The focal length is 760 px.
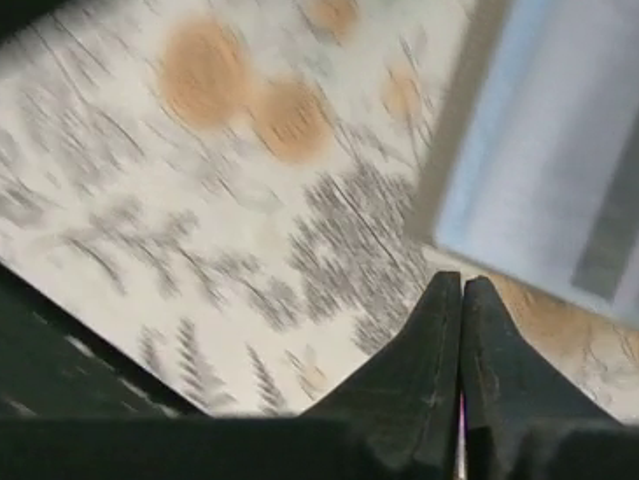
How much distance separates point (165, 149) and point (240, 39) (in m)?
0.052

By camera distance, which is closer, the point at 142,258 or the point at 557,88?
the point at 557,88

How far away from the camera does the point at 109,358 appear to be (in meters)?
0.322

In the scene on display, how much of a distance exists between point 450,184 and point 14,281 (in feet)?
0.651

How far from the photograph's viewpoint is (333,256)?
10.43 inches

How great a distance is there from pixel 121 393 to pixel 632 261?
20.6 cm

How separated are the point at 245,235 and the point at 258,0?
0.083m

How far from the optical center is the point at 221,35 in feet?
0.914

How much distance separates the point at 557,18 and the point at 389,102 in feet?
0.201

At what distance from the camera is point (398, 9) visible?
24.2 cm

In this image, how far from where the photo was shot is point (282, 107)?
0.882 ft

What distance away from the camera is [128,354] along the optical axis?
0.316 metres

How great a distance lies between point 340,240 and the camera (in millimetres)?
263

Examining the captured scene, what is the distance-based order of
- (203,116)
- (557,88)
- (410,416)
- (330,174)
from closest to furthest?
(410,416) < (557,88) < (330,174) < (203,116)

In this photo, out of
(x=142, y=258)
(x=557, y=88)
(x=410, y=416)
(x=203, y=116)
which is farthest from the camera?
(x=142, y=258)

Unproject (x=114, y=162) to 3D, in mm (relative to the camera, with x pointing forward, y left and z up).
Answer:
(310, 77, 30)

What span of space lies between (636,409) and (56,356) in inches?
9.10

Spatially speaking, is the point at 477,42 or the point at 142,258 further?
the point at 142,258

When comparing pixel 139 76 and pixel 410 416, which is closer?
pixel 410 416

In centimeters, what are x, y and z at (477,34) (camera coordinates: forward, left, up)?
(23.0, -4.9, 6.4)

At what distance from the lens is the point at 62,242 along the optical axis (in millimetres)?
328

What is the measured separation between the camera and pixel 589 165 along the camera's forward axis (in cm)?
21.6

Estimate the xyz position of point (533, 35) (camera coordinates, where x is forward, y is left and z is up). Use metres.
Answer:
(0.221, -0.065, 0.062)
